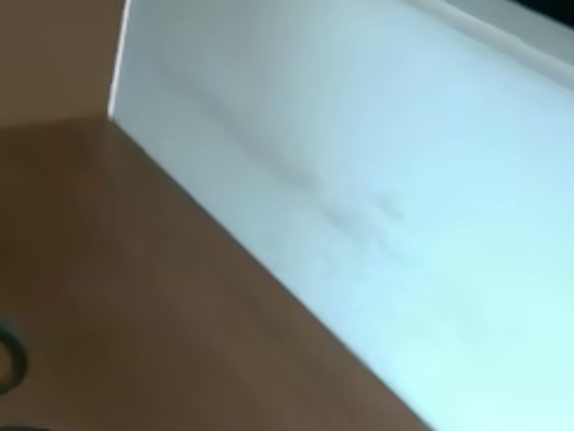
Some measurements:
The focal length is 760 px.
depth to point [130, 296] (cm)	84.7
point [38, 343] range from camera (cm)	74.1
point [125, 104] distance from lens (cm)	114.5
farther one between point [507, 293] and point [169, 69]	point [169, 69]
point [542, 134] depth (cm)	69.0
